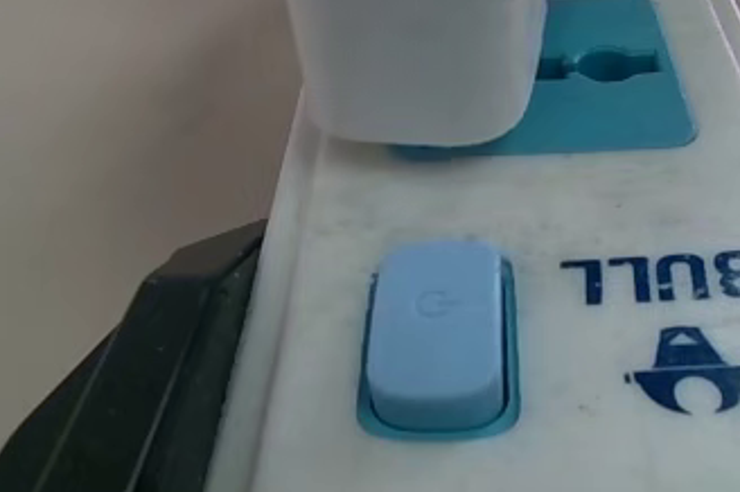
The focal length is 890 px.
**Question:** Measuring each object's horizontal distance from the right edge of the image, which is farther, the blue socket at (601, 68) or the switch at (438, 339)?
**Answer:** the switch

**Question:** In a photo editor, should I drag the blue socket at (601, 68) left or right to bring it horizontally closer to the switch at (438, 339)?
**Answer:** left

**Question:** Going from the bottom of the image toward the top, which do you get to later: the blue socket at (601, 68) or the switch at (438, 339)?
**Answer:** the blue socket

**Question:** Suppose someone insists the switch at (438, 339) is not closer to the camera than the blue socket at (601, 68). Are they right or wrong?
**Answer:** wrong

